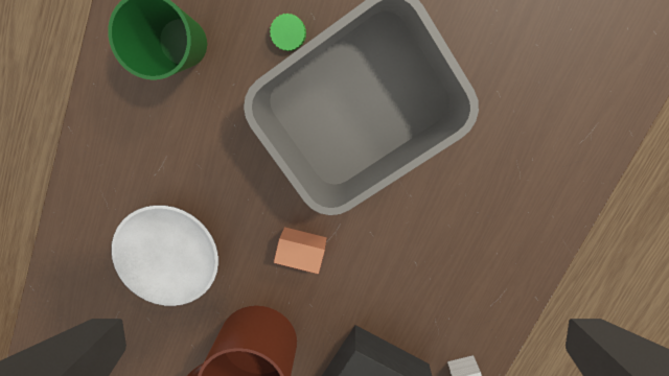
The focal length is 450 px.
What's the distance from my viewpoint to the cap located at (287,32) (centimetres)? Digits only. 42.1
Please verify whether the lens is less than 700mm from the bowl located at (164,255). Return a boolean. True
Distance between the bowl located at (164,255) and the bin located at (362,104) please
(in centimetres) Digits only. 26.9
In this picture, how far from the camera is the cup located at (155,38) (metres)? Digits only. 0.429
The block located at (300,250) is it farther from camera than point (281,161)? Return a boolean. True
